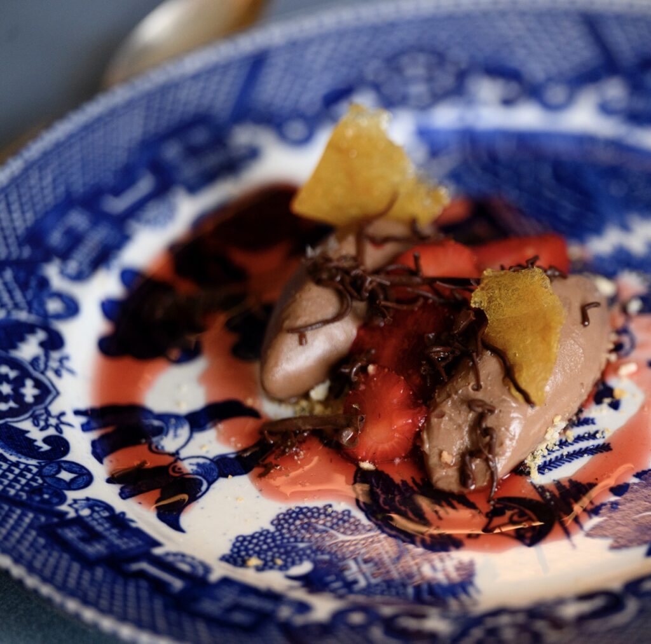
range the spot at 18,222 to the honeycomb shard at 366,177 = 10cm
the honeycomb shard at 366,177 camera range = 34cm
distance from camera to the spot at 46,444 = 31cm
